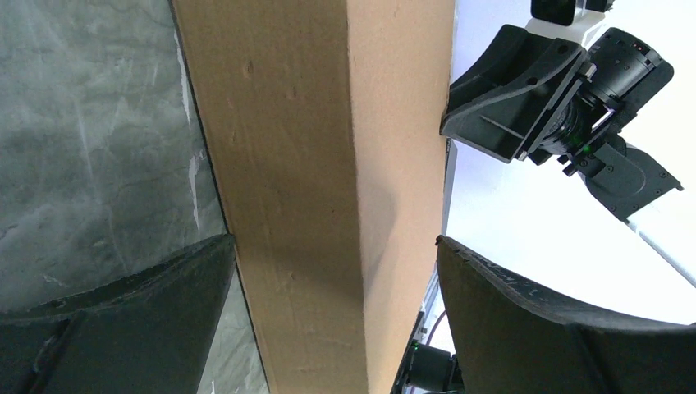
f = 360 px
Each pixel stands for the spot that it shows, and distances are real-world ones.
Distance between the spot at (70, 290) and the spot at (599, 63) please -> 0.407 m
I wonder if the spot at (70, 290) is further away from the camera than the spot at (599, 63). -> nope
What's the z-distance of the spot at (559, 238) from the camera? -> 0.681 m
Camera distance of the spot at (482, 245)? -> 0.745 m
